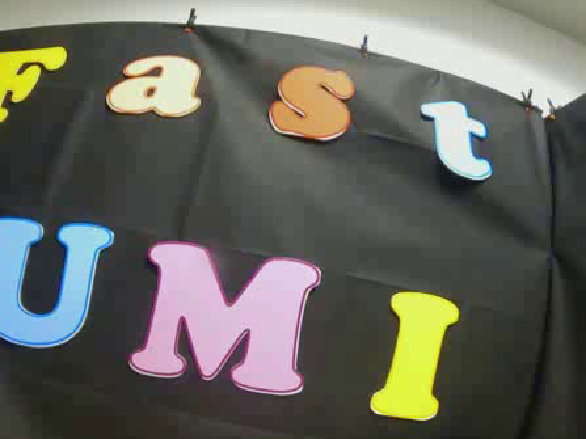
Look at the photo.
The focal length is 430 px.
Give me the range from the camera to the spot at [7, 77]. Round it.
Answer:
I'd say 39in.
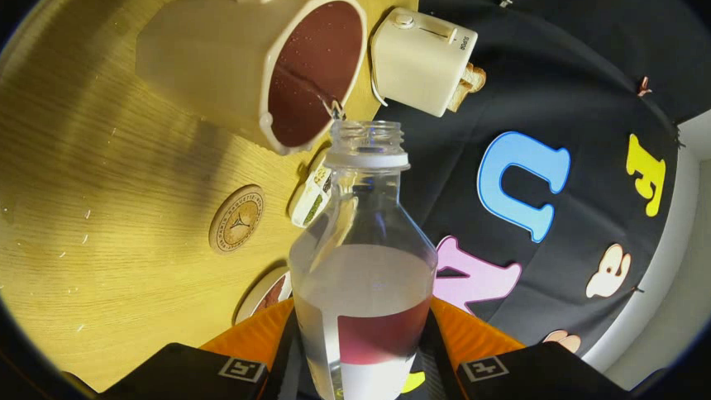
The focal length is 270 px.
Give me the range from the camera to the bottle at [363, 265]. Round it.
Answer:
I'd say 4in.
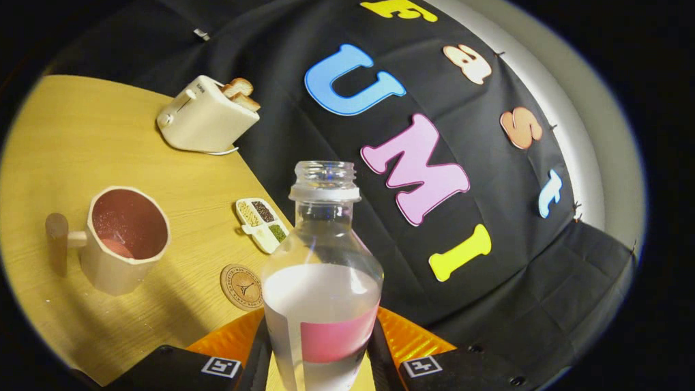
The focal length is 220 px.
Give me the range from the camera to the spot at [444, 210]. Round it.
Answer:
I'd say 29in.
